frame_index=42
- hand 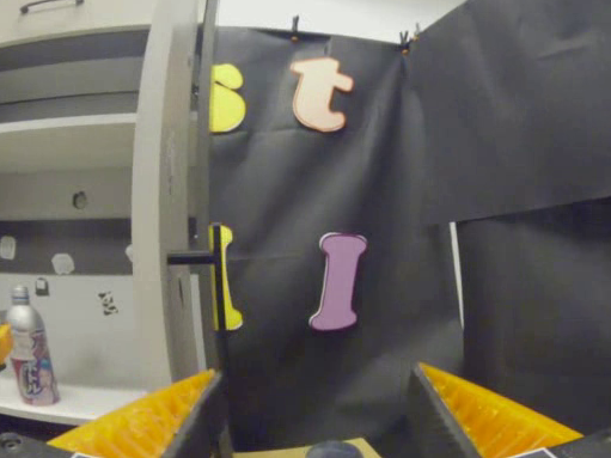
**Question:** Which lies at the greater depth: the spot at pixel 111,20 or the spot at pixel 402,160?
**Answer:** spot at pixel 402,160

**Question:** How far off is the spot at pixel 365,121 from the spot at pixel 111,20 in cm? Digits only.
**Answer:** 79.9

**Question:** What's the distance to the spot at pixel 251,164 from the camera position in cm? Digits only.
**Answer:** 98.2

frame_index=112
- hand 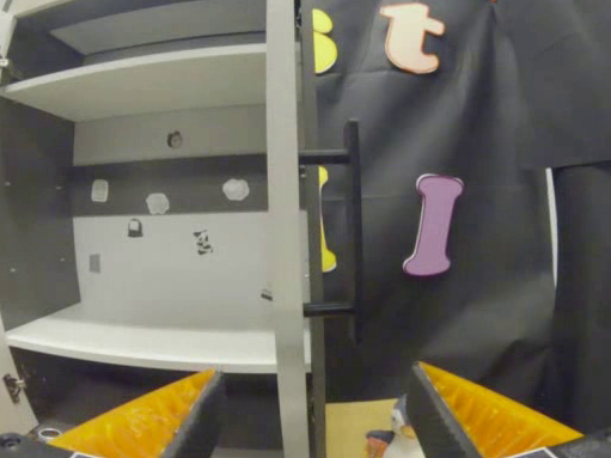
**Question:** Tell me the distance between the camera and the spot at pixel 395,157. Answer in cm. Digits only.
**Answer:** 95.1

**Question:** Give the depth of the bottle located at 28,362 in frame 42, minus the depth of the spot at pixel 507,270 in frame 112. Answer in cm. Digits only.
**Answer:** -53.7

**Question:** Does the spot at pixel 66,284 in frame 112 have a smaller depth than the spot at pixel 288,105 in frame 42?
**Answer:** yep

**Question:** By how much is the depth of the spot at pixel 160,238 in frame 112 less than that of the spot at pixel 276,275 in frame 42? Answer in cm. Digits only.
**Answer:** 23.5

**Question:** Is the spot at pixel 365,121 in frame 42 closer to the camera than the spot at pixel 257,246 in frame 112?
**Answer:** nope

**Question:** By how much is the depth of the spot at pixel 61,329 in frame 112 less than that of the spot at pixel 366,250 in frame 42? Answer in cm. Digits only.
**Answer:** 47.5

